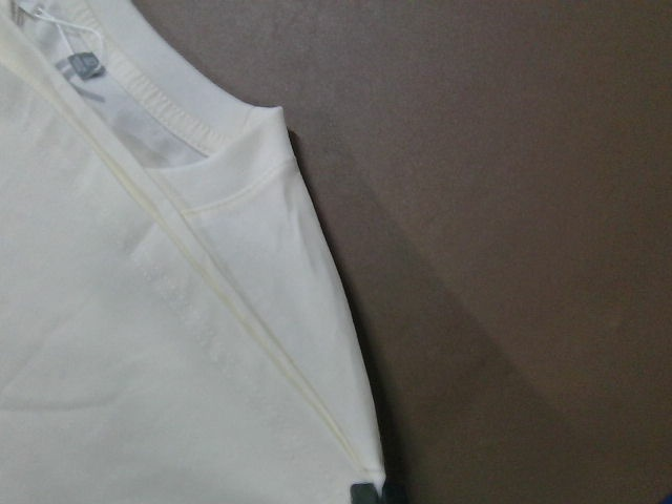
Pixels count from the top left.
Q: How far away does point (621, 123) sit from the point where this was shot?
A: 185 millimetres
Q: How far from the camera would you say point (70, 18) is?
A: 229 millimetres
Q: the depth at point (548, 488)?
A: 180 millimetres
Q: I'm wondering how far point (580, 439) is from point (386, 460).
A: 73 millimetres
